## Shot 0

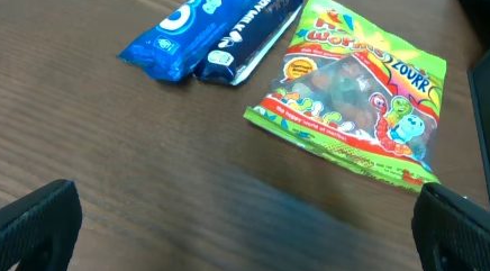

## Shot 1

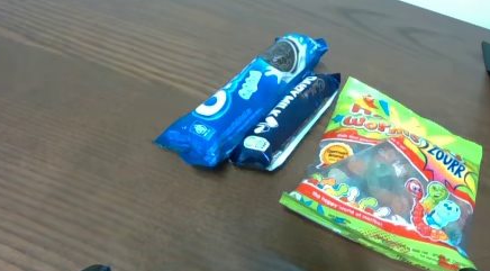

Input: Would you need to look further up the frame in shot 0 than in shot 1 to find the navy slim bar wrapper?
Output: yes
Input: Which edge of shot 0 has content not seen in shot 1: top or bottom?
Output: bottom
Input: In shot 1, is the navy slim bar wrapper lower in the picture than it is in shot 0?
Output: yes
